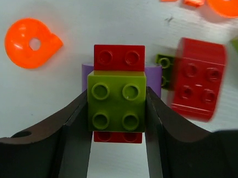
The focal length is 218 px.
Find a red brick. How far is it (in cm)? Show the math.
Pixel: (119, 57)
Edges: (93, 57), (144, 58)
Apparent size = √((144 − 93)² + (58 − 57)²) = 51 px
True size ≈ 3.1 cm
Depth = focal length × true size ÷ apparent size = 218 × 3.1 ÷ 51 = 13.3 cm
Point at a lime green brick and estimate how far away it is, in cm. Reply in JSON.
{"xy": [116, 105], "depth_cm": 11.7}
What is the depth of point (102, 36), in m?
0.21
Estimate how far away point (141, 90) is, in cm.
11.7
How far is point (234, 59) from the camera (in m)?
0.20
